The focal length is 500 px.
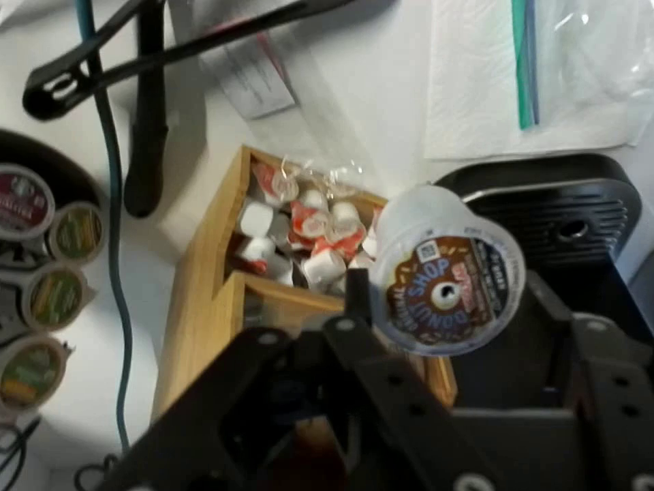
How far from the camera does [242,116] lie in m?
0.38

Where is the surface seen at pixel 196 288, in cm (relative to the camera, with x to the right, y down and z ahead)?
(-10.2, 3.4, 39.5)

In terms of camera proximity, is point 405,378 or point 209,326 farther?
point 209,326

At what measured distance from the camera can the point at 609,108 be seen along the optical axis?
391mm

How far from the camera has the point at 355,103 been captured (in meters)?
0.38

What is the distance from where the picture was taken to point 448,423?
0.08 m

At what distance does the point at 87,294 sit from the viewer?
38.5cm

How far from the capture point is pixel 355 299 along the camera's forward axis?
141 mm

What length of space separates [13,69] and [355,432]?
36.1cm

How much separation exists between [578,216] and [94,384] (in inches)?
25.30

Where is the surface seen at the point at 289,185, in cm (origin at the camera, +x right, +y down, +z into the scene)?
(-3.0, -4.9, 40.9)

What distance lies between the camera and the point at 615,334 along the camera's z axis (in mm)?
121

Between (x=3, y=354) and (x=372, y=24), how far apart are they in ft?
1.00

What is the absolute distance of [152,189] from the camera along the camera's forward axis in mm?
408

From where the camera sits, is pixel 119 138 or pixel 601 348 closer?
pixel 601 348

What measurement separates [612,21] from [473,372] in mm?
292

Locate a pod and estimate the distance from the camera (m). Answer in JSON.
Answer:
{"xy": [443, 272], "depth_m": 0.153}

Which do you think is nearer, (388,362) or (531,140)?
(388,362)
